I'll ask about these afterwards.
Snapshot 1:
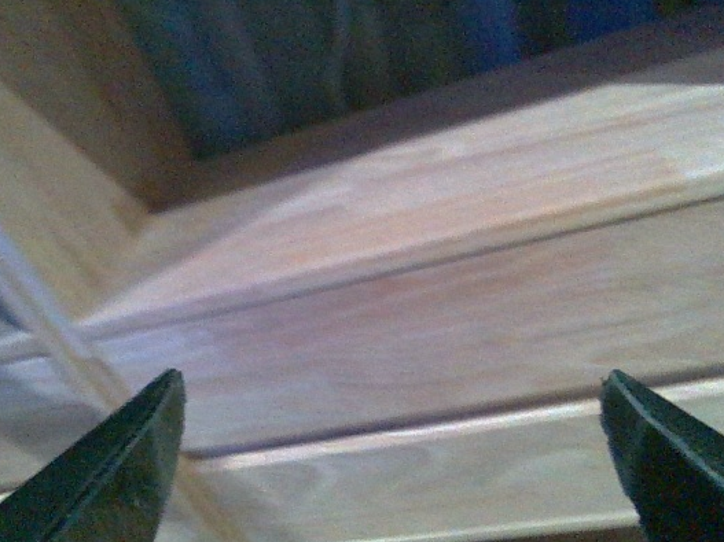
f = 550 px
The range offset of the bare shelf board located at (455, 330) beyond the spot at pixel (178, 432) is 0.276 meters.
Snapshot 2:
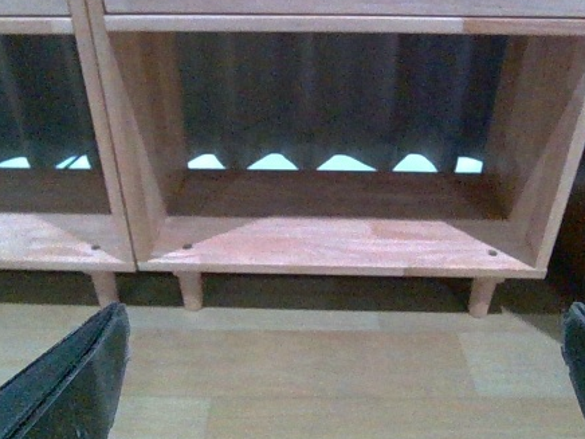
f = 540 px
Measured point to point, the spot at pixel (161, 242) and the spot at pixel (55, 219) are 0.186 meters apart.
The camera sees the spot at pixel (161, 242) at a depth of 0.823 meters.
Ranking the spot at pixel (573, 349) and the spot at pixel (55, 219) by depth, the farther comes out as the spot at pixel (55, 219).
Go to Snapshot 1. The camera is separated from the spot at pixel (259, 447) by 0.460 meters.
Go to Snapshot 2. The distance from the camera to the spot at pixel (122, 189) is 0.714 meters.
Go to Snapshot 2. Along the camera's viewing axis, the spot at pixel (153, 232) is 0.822 meters out.
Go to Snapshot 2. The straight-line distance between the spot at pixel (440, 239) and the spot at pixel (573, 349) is 0.749 meters.
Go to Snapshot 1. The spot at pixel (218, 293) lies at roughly 0.369 meters from the camera.
